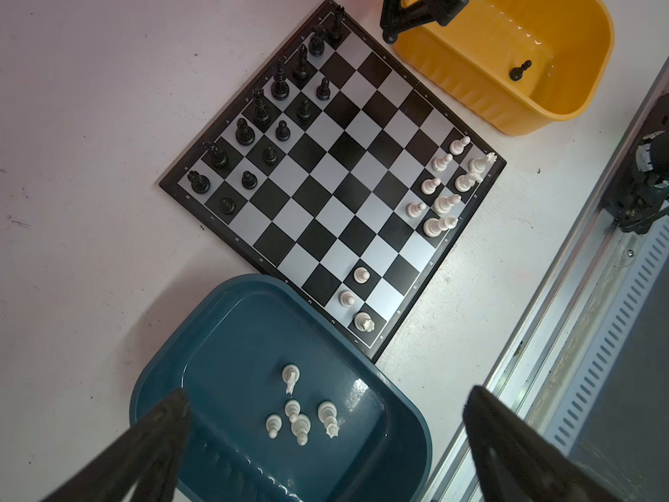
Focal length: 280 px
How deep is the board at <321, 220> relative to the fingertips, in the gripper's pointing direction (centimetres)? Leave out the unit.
22.3
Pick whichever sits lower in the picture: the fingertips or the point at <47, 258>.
the fingertips
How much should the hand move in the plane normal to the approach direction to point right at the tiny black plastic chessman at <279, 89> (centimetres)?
4.4 to the left and 9.3 up
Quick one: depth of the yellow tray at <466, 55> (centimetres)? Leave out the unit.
29.3
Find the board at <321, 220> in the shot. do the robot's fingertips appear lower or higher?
lower
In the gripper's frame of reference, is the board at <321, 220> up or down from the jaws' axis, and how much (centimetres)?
2.5 down
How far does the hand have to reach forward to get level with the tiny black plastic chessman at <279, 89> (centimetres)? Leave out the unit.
28.0
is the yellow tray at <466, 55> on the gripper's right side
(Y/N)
Y
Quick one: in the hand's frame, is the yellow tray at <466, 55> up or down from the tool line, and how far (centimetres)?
12.3 up
